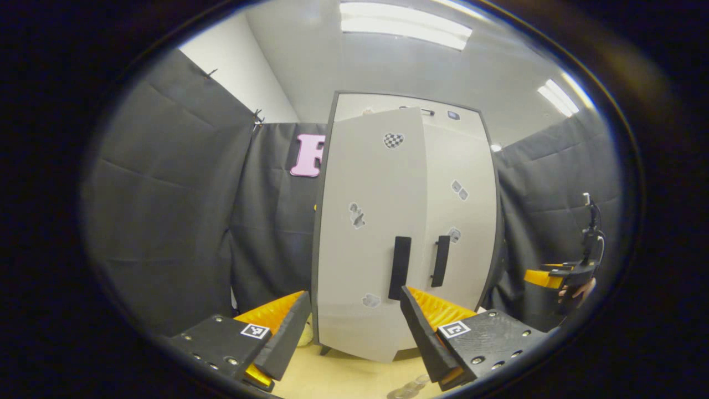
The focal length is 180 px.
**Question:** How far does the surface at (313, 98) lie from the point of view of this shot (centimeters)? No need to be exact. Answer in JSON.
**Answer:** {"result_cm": 258}

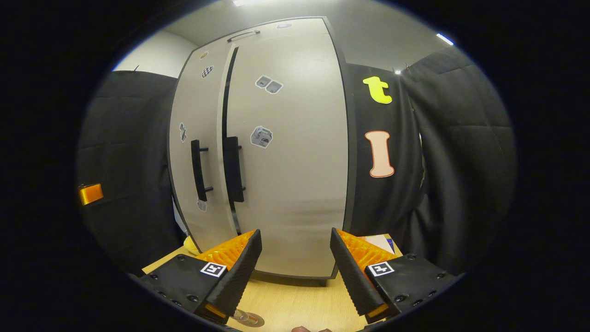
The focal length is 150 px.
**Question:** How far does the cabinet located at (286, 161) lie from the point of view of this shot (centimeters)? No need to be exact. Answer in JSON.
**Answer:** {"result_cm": 28}

